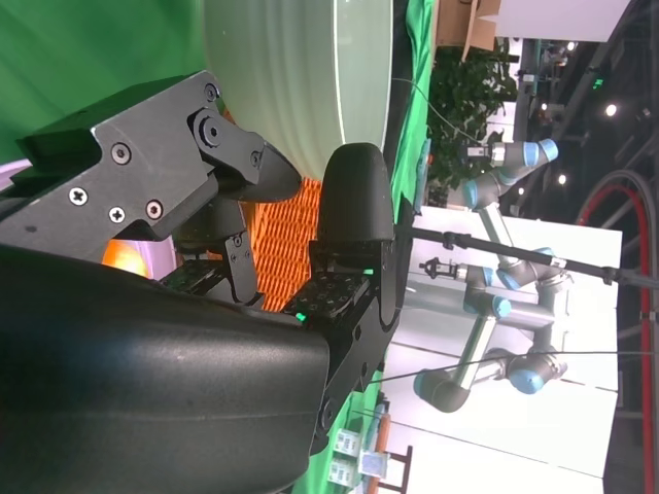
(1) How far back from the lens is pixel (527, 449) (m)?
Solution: 1.747 m
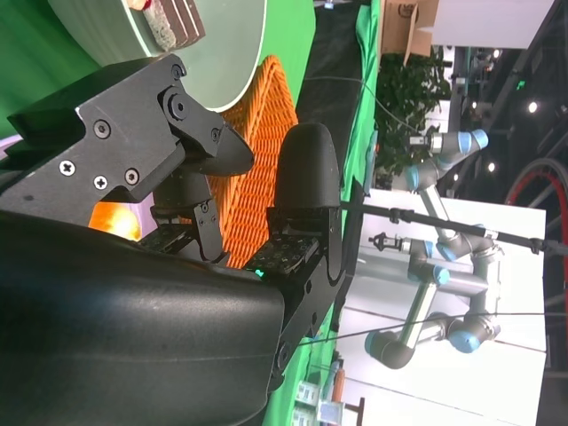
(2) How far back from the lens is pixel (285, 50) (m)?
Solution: 0.643 m
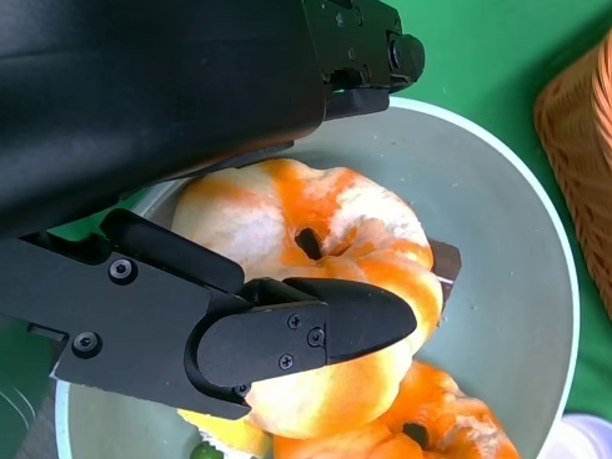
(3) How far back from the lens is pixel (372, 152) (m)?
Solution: 0.221 m
